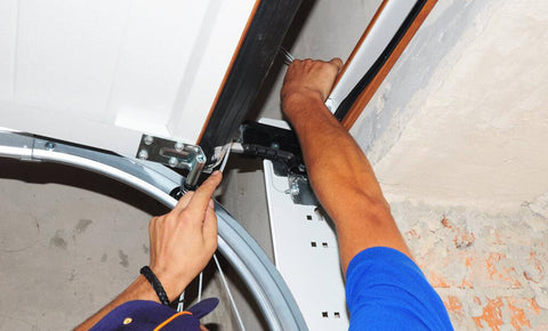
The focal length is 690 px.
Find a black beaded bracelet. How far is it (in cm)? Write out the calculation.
Pixel: (155, 284)
Opposite edges: (144, 266), (168, 305)
Span in the image = √((168 - 144)² + (305 - 266)²) = 46 px
Actual span ≈ 6.5 cm
Depth = focal length · actual span / span in the image = 690 · 6.5 / 46 = 97.5 cm
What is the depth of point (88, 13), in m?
0.808
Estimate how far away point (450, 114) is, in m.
1.024
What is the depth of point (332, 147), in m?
1.041
